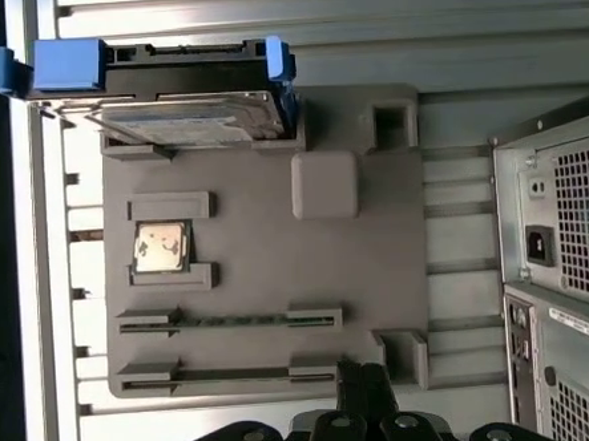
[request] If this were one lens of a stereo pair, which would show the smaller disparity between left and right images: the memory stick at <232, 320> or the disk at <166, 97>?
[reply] the memory stick
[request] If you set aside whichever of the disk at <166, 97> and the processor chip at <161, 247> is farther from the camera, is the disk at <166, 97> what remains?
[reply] yes
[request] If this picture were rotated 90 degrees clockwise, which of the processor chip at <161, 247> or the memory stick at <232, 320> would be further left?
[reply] the memory stick
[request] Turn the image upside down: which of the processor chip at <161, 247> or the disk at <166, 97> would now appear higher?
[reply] the processor chip
